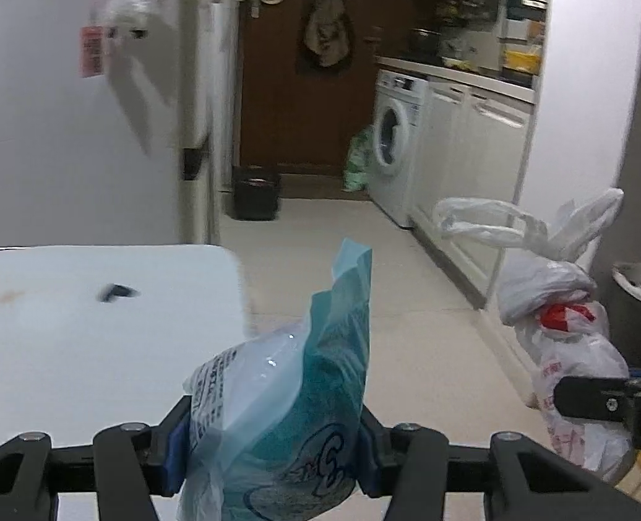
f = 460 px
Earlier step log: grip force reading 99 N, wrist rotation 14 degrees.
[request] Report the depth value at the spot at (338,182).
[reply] 10.3 ft, roughly.
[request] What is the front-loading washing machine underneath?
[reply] The washing machine is under the kitchen countertop.
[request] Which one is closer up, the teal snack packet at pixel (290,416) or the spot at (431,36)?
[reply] That would be the teal snack packet at pixel (290,416).
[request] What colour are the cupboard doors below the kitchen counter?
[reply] The cupboard doors are white.
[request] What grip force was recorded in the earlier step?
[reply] 99 N
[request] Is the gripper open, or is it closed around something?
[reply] Closed around a packet
